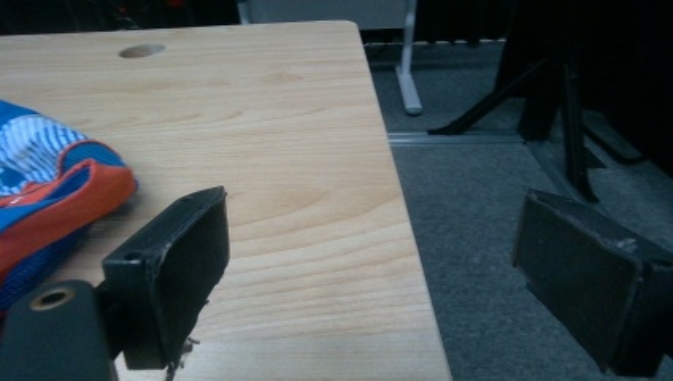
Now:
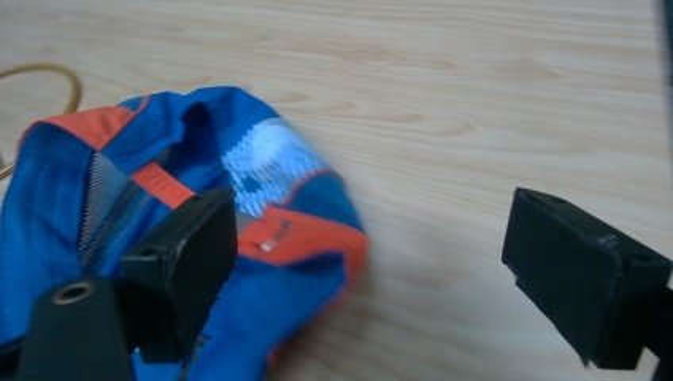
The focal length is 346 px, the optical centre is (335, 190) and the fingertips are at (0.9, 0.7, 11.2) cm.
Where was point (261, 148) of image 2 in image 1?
[16, 135]
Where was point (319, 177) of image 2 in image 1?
[83, 144]
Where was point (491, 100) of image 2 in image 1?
[256, 96]
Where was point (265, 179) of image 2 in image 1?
[28, 166]
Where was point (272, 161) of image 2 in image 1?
[30, 141]
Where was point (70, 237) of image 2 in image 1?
out of view
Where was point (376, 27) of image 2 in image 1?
[161, 71]
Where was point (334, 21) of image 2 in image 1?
[122, 72]
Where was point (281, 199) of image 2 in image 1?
[47, 180]
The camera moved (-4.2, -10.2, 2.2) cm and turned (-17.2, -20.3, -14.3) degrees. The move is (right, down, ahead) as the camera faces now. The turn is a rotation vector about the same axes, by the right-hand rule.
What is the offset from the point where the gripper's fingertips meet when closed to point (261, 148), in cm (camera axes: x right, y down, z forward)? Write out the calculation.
In image 1: (16, 135)
Lens distortion: small
Corrected for the turn = (16, 135) rotated by (17.2, 20.3, 14.3) degrees = (201, -13)
Disparity in y = -13 - 148 = -161 px
Pixels from centre = -13 - 190 = -203 px
Depth = (focal length × move down - pixels from centre × move ahead) / disparity = (346 × (-10.2) - (-203) × 2.2) / (-161) = (-3529.2 - (-446.6)) / (-161) = -3082.6 / (-161) = 19.1 cm
Right of the camera = (x - centre x) × depth / focal length = (261 - 335) × 19.1 / 346 = -4.1 cm
Down from the camera = (y - centre y) × depth / focal length = (148 - 190) × 19.1 / 346 = -2.3 cm
Offset = (right, down, depth) - fingertips = (-4.1, -2.3, 19.1) - (0.9, 0.7, 11.2) = (-5.0, -3.0, 7.9) cm
Between the fingers? no
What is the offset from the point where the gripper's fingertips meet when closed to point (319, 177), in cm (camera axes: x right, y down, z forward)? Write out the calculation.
In image 1: (83, 144)
Lens distortion: small
Corrected for the turn = (83, 144) rotated by (17.2, 20.3, 14.3) degrees = (250, 3)
Disparity in y = 3 - 177 = -174 px
Pixels from centre = 3 - 190 = -187 px
Depth = (focal length × move down - pixels from centre × move ahead) / disparity = (346 × (-10.2) - (-187) × 2.2) / (-174) = (-3529.2 - (-411.4)) / (-174) = -3117.8 / (-174) = 17.9 cm
Right of the camera = (x - centre x) × depth / focal length = (319 - 335) × 17.9 / 346 = -0.8 cm
Down from the camera = (y - centre y) × depth / focal length = (177 - 190) × 17.9 / 346 = -0.7 cm
Offset = (right, down, depth) - fingertips = (-0.8, -0.7, 17.9) - (0.9, 0.7, 11.2) = (-1.7, -1.4, 6.7) cm
Between the fingers? no
